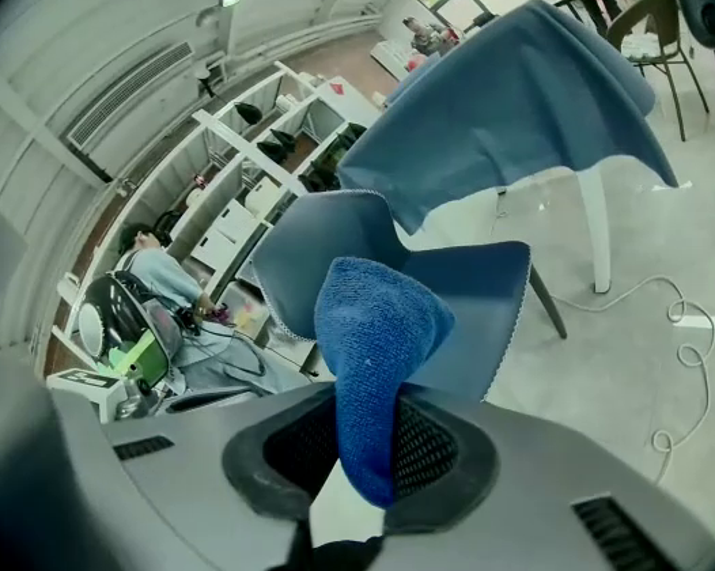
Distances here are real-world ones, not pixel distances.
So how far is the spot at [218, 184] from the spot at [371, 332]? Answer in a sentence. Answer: The straight-line distance between the spot at [218, 184] and the spot at [371, 332] is 170.5 cm.
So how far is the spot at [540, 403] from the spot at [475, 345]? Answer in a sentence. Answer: The straight-line distance between the spot at [540, 403] and the spot at [475, 345] is 42.3 cm.
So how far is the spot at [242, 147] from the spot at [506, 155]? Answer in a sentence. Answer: The straight-line distance between the spot at [242, 147] and the spot at [506, 155] is 170.8 cm.
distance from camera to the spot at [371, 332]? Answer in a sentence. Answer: From where the picture was taken, the spot at [371, 332] is about 8.8 cm away.
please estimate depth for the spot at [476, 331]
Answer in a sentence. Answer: The z-distance from the camera to the spot at [476, 331] is 34.4 cm.
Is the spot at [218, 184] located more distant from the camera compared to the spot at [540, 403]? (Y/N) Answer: Y.
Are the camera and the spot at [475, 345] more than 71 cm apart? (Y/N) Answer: N.
